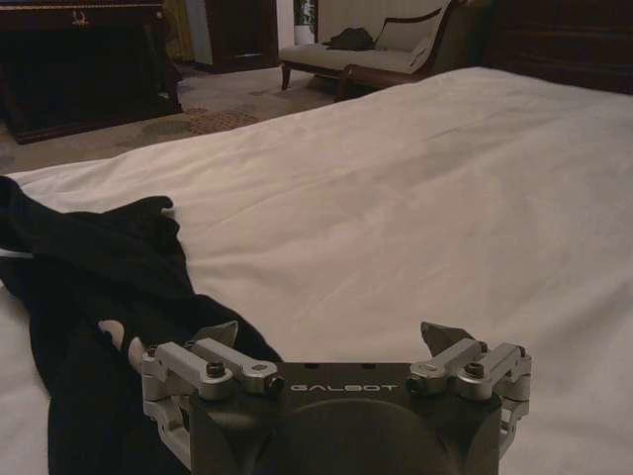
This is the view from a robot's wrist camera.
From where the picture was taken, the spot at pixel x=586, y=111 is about eighty-seven centimetres away.
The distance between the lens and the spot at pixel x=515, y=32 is two hundred thirty-five centimetres.
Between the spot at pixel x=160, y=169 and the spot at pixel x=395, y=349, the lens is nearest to the spot at pixel x=395, y=349.
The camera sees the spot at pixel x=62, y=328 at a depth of thirty-one centimetres.
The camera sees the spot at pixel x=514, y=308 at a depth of thirty-five centimetres.
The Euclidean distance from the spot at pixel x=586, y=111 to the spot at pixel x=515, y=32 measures one hundred eighty-eight centimetres.
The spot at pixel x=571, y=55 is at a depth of two hundred twenty centimetres.
